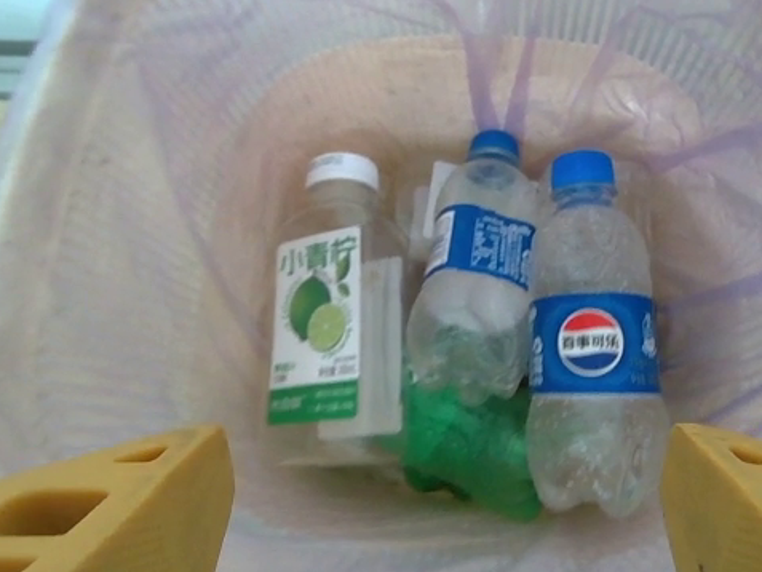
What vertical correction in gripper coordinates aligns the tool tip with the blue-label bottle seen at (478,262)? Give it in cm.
8.0 down
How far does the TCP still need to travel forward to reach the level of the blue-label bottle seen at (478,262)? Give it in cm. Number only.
19.5
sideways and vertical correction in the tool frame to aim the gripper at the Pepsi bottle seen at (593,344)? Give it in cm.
6.1 to the right / 9.0 down
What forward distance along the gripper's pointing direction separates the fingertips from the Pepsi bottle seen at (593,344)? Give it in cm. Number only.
14.5
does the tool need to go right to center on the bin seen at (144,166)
no
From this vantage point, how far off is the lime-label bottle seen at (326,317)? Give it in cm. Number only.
31.0
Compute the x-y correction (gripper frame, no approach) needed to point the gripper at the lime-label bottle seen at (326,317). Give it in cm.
6.0 to the left / 10.7 down
